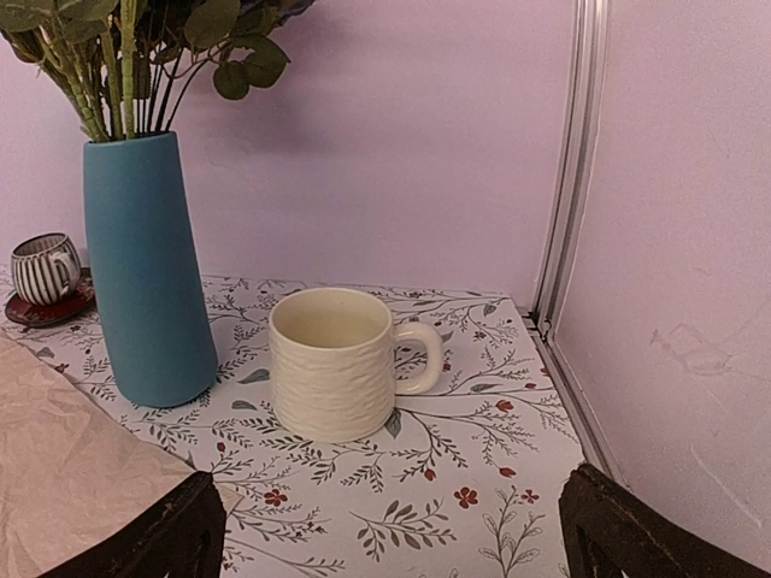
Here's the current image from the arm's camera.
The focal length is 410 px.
end effector approach distance the vase at pixel 151,306: 0.169 m
fingertip-to-cream mug at pixel 343,328 lateral offset: left 0.035 m
side offset from the jaws to the vase at pixel 151,306: left 0.170 m
depth of the cream mug at pixel 343,328: 0.325 m
